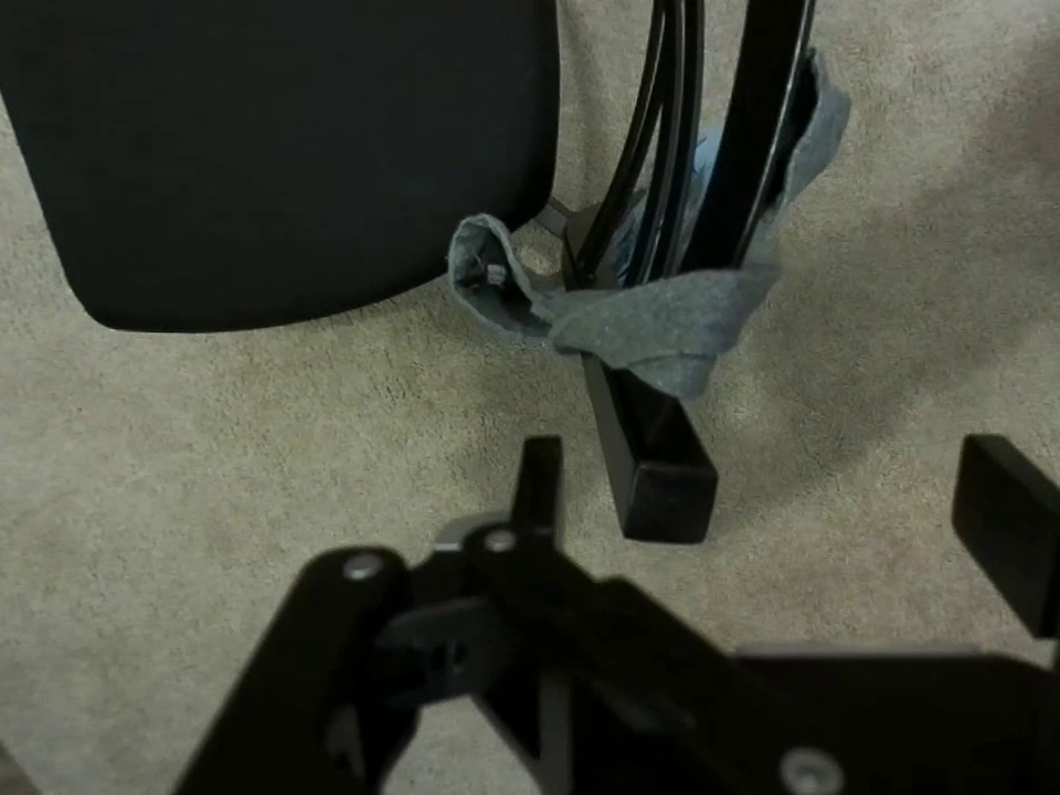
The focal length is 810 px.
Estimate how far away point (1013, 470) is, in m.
0.141
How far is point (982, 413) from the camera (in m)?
1.129
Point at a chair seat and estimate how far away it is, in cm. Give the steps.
Pixel: (271, 141)
Edge pixels: (28, 165), (553, 165)
Span in pixels = 553 - 28 = 525 px
True span ≈ 40.7 cm
Depth = focal length · true span / span in pixels = 810 · 40.7 / 525 = 62.8 cm
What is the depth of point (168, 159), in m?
0.618
